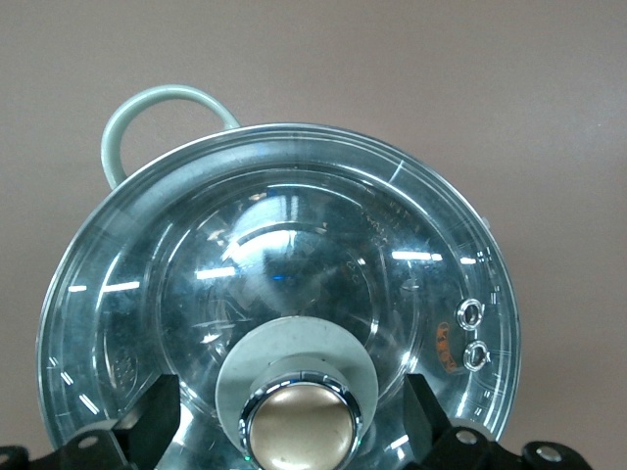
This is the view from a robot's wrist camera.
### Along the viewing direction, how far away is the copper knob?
That's 0.139 m.

